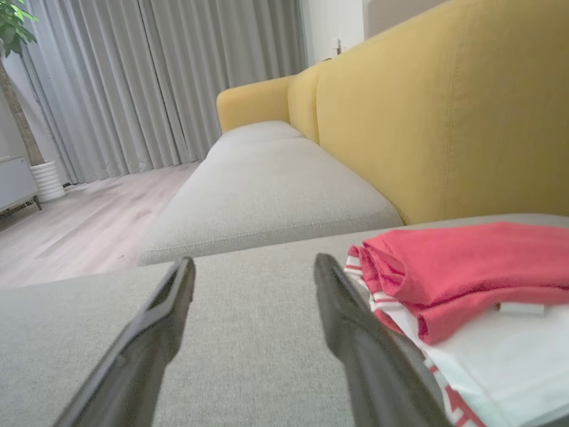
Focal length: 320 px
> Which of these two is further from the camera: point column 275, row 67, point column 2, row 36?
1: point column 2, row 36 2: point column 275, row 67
2: point column 275, row 67
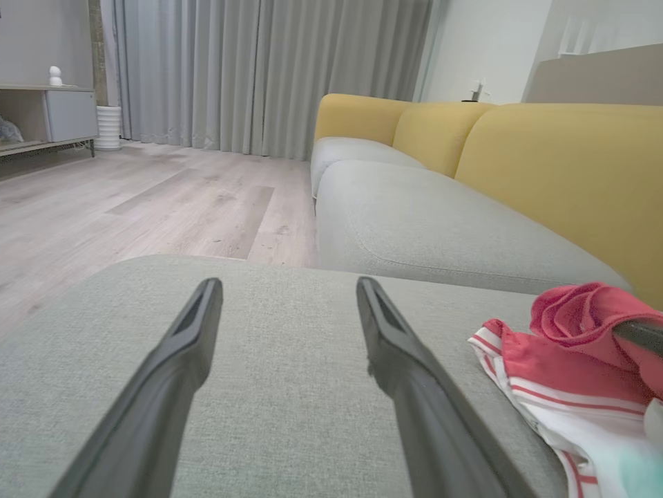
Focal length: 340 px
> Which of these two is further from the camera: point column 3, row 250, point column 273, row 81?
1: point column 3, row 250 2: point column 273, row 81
2: point column 273, row 81
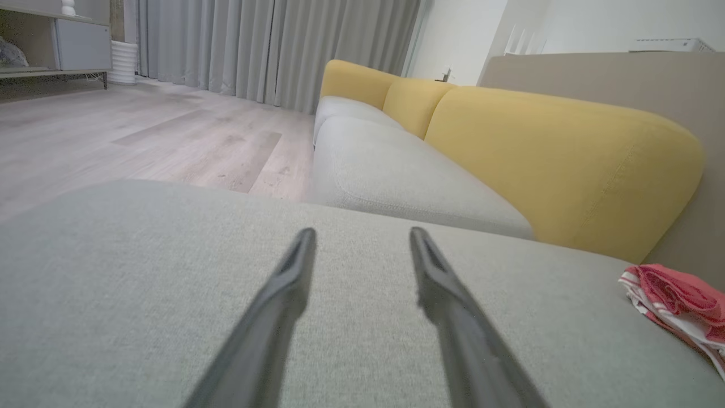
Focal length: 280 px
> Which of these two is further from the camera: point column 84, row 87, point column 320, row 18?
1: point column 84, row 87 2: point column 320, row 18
2: point column 320, row 18
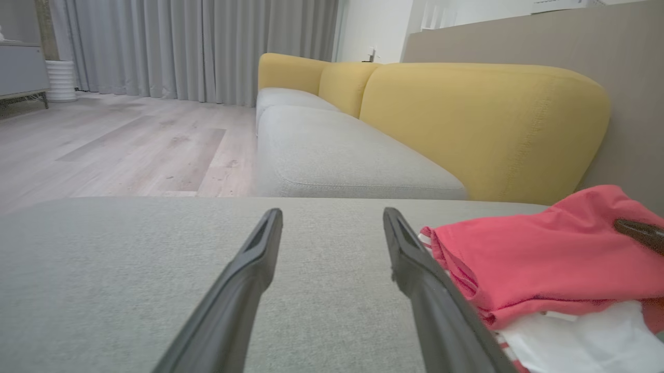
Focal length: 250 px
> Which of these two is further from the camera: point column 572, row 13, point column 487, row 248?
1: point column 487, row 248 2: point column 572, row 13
2: point column 572, row 13
